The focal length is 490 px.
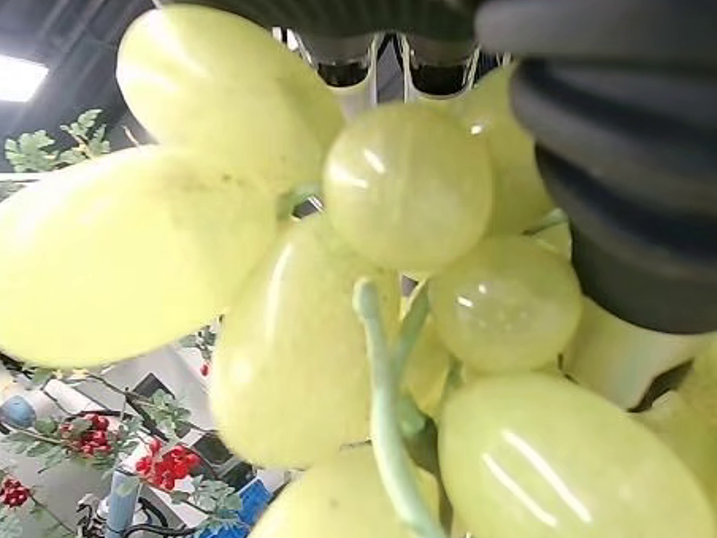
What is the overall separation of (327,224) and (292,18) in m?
0.033

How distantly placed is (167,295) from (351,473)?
0.040 meters

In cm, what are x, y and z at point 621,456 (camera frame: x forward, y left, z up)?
(6.4, -3.7, -2.6)

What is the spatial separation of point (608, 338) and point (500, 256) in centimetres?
2.3

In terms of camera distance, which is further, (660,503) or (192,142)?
(192,142)

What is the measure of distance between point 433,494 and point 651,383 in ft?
0.140

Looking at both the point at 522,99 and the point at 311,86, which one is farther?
the point at 311,86

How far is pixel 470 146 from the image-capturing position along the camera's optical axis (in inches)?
3.14

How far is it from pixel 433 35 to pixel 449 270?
39mm

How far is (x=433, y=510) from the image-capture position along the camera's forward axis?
0.237 feet

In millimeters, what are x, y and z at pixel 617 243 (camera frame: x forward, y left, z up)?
(64, -35, 4)

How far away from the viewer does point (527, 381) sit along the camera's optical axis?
76mm

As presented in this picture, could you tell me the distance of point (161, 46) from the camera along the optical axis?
91 millimetres

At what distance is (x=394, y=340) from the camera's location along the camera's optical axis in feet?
0.264

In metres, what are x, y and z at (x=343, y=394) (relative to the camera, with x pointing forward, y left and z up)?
(0.080, 0.002, -0.021)

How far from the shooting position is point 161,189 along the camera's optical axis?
0.271 ft

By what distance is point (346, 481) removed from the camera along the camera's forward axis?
75 mm

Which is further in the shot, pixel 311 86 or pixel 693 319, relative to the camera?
pixel 311 86

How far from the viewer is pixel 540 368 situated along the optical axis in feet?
0.264

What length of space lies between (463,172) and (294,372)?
0.041 metres

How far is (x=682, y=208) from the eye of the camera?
0.057m
